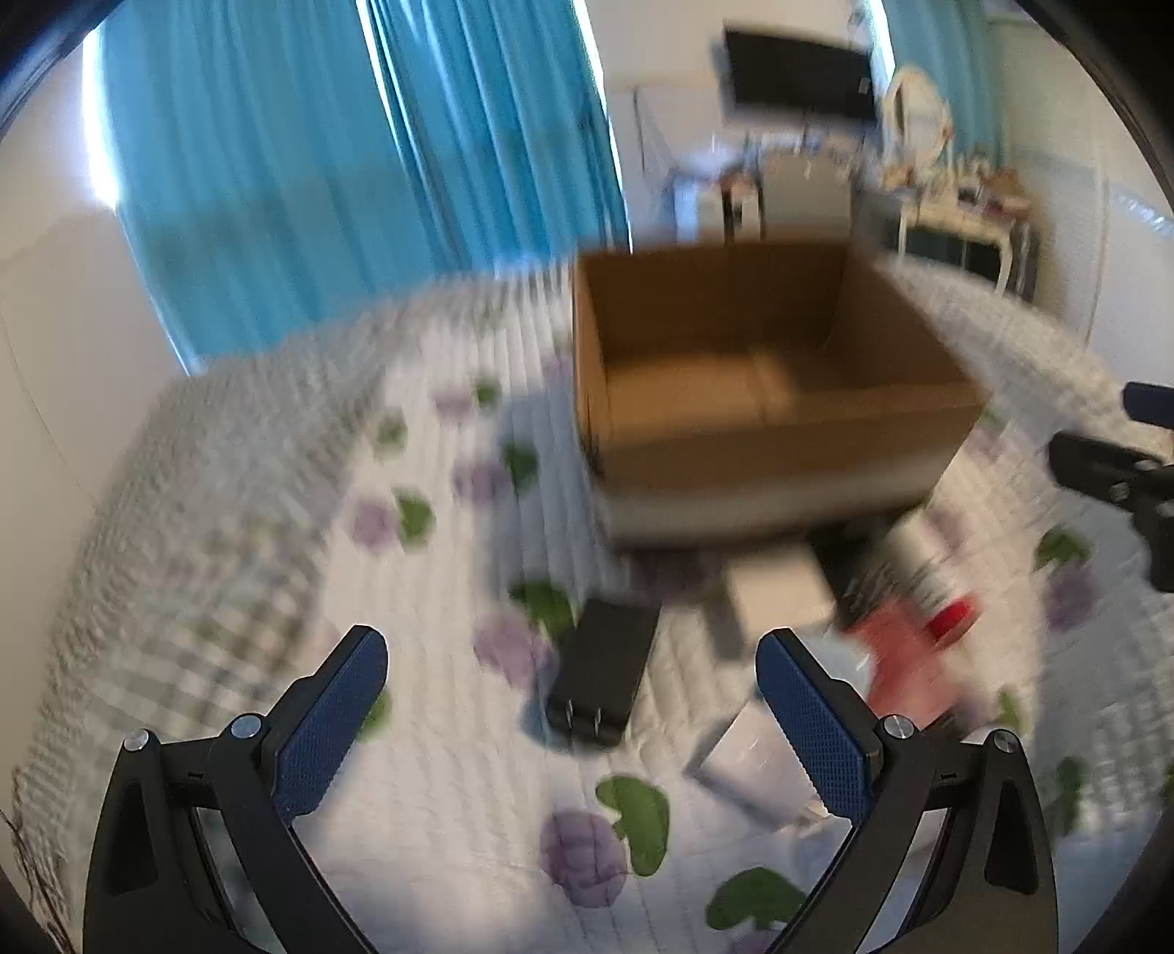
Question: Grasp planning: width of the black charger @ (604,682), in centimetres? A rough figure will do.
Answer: 4

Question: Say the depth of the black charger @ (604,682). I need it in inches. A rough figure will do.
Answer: 7

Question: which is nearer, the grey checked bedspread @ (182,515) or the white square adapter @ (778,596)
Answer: white square adapter

